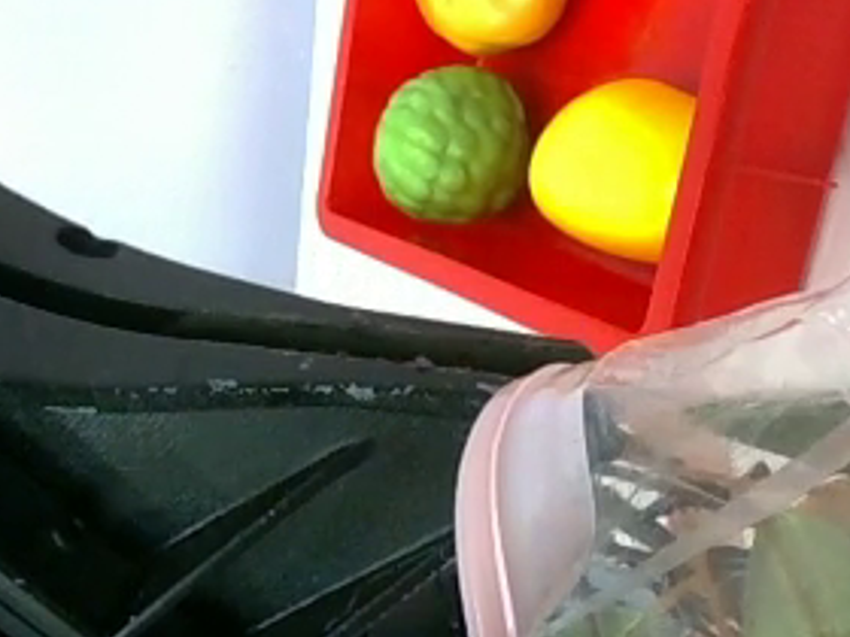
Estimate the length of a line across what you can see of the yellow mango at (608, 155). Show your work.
Real size ≈ 6.3 cm
Edges: (586, 246), (628, 79)
Size in pixels = √((628 − 586)² + (246 − 79)²) = 172 px
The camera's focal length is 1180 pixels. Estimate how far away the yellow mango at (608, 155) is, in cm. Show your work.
Depth = focal length × real size ÷ size in pixels = 1180 × 6.3 ÷ 172 = 43.2 cm
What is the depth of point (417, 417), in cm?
17.2
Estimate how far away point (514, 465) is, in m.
0.15
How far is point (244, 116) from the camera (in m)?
0.82
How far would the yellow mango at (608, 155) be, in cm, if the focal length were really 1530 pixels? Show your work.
Depth = focal length × real size ÷ size in pixels = 1530 × 6.3 ÷ 172 = 56.0 cm
